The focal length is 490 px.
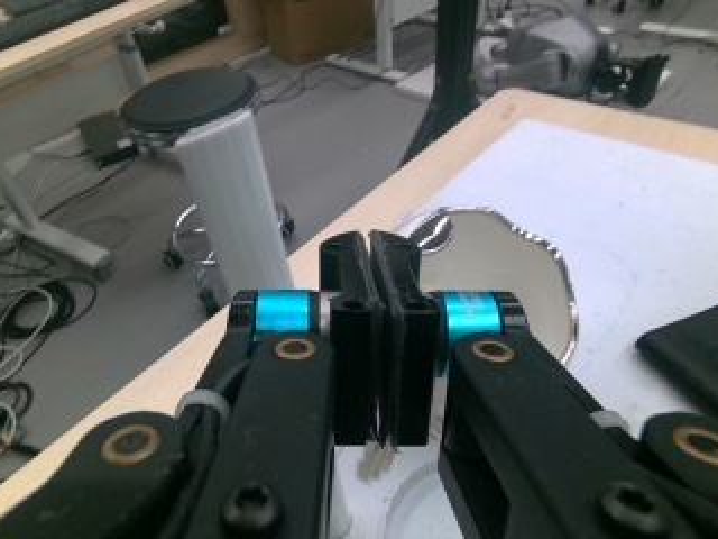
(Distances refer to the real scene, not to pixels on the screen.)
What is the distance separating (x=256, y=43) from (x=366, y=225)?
2463mm

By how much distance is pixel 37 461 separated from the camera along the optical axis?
336mm

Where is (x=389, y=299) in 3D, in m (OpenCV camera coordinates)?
(0.005, 0.006, 0.090)

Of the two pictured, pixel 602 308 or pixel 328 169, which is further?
pixel 328 169

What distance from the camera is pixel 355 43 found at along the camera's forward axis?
2.538 metres

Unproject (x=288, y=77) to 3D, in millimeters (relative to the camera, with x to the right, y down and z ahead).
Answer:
(-348, -934, 2350)

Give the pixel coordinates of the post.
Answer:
[234, 203]

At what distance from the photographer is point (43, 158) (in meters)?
1.991

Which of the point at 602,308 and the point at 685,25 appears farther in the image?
the point at 685,25

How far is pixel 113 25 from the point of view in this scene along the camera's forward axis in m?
1.123

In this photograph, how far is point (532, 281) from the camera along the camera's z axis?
325 mm

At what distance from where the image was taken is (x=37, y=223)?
150.3cm

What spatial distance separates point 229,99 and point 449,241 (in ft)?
2.843

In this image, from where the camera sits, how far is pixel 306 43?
2.407 metres

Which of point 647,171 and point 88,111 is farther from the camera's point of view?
point 88,111

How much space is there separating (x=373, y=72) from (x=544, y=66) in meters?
0.743

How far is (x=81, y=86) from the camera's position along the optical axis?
1612 mm

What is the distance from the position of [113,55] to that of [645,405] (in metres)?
1.851
